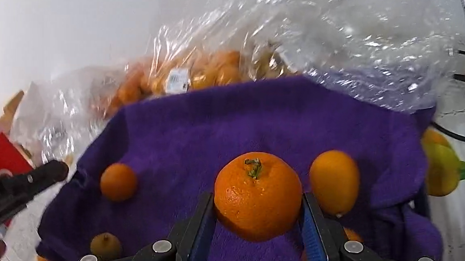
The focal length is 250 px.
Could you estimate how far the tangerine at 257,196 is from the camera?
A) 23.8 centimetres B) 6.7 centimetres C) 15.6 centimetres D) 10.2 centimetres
D

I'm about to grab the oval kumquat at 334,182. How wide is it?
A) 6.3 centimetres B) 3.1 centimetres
B

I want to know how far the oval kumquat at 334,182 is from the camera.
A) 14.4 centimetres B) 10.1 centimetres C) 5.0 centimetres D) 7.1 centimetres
A

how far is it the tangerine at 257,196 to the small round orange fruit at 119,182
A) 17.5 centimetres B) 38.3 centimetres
A

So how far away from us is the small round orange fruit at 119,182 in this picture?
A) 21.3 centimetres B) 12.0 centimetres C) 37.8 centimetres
A

